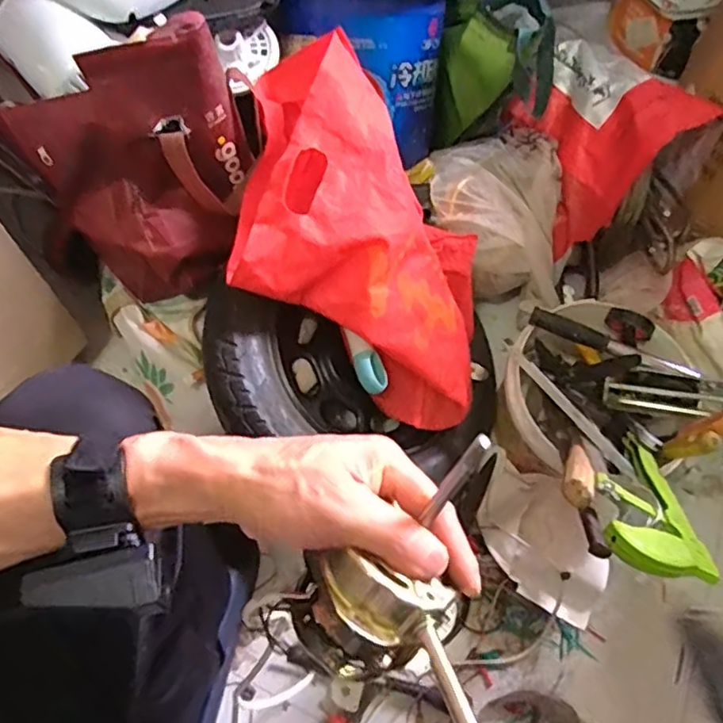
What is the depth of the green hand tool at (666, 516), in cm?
59.5
